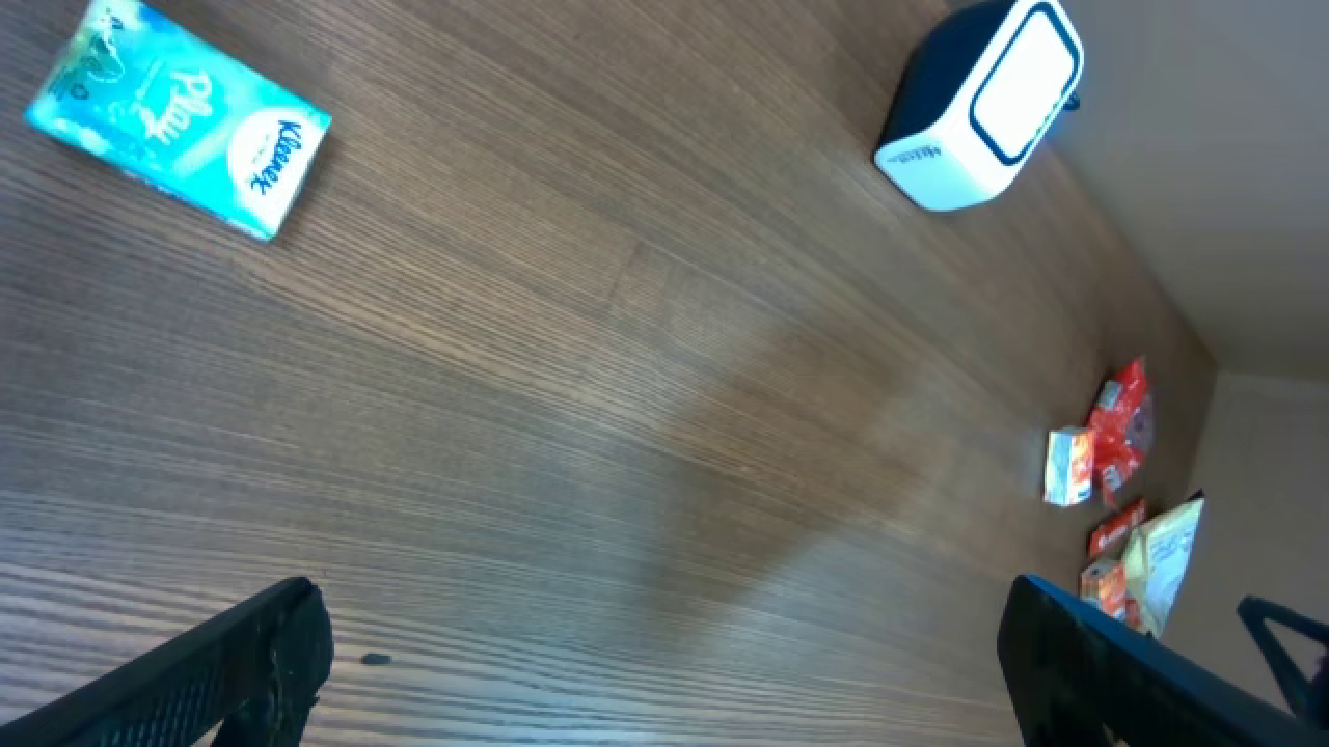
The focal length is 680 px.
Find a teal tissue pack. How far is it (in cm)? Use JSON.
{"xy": [150, 100], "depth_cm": 21.9}
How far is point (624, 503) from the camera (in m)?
0.381
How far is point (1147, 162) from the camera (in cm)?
59.6
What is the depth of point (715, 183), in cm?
39.1
